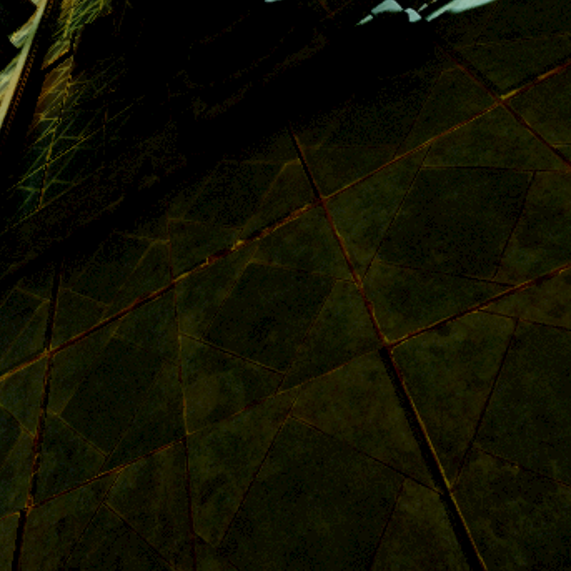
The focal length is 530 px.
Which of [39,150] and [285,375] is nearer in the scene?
[285,375]

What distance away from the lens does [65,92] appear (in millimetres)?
9495

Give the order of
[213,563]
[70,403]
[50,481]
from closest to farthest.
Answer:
1. [213,563]
2. [50,481]
3. [70,403]

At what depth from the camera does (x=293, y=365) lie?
2.70 meters

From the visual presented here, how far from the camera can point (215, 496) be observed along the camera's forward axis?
8.06 feet

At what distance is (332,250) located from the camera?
9.82 feet

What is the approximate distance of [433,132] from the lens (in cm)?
312

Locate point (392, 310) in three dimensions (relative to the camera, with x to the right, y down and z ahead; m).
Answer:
(0.48, 0.11, 2.61)

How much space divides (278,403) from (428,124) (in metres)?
1.84

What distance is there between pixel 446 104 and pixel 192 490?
254cm

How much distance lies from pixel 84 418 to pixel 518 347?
95.2 inches

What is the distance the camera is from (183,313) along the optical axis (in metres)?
3.27

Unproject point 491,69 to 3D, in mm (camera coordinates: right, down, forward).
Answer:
(1165, -1250, 3126)

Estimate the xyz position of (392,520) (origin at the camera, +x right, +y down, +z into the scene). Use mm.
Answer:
(371, 845, 2089)

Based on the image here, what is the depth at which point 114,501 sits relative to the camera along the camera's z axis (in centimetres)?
275

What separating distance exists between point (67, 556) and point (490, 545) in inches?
78.2

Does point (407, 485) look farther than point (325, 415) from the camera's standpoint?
No

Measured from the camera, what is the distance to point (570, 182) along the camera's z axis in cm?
255

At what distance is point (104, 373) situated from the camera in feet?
11.0

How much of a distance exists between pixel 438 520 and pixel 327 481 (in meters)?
0.44

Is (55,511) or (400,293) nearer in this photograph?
(400,293)

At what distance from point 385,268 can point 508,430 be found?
3.08 ft

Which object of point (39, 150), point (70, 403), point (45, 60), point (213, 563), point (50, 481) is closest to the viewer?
point (213, 563)
